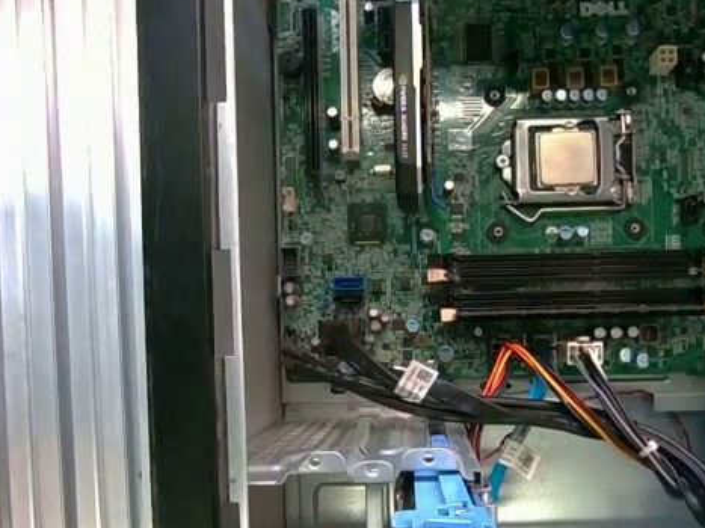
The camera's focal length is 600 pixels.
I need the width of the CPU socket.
4.9 cm.
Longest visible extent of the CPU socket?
7.3 cm.
